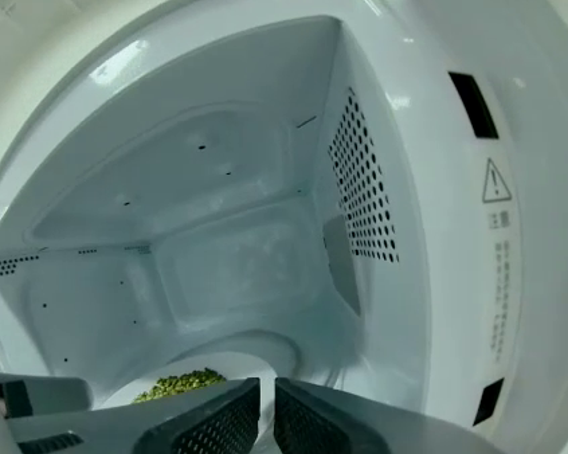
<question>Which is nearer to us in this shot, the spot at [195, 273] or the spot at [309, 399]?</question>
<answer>The spot at [309, 399].</answer>
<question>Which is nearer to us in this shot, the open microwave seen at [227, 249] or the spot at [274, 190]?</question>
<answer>The spot at [274, 190].</answer>
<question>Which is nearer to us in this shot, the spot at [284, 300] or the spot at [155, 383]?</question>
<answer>The spot at [155, 383].</answer>
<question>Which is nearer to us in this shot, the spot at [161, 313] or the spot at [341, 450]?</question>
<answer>The spot at [341, 450].</answer>
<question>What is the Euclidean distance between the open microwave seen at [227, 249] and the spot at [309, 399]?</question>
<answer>0.268 meters.</answer>
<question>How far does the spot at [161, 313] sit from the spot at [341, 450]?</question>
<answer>0.351 meters.</answer>
